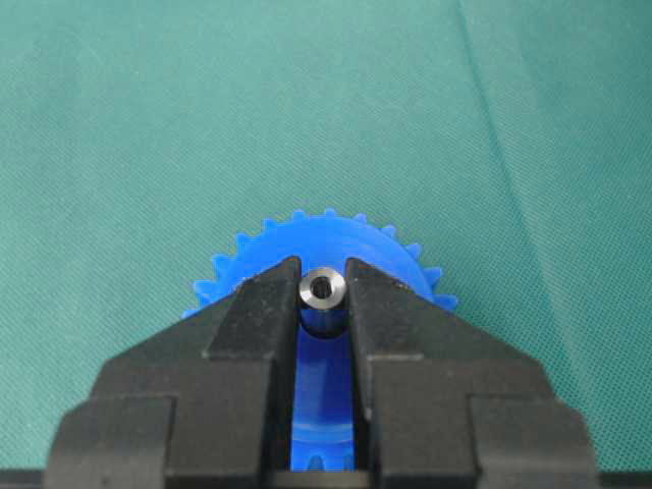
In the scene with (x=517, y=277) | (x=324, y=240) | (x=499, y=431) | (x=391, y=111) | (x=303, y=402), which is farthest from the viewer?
(x=391, y=111)

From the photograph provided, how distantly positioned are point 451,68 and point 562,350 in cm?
11.9

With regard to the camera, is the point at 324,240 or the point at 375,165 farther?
the point at 375,165

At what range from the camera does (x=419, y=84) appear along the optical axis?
259 millimetres

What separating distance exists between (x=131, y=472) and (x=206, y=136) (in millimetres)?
181

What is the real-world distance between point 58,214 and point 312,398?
0.12 metres

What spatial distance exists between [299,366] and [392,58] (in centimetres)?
15.2

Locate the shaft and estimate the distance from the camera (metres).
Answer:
[325,289], 0.149 metres

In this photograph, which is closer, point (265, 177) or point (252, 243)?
point (252, 243)

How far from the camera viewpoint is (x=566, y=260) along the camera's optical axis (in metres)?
0.23

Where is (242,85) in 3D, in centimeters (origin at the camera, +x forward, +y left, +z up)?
(25.6, 3.1, 6.5)

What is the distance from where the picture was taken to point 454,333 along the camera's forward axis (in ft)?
0.34

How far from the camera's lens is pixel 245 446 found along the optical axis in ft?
0.27

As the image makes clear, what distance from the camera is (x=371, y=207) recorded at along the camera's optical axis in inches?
9.24

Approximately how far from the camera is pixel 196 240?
0.23m

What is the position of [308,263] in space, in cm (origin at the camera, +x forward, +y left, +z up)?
(17.7, 0.4, -0.2)

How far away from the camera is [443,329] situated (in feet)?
0.35

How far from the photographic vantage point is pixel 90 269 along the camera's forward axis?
221 millimetres
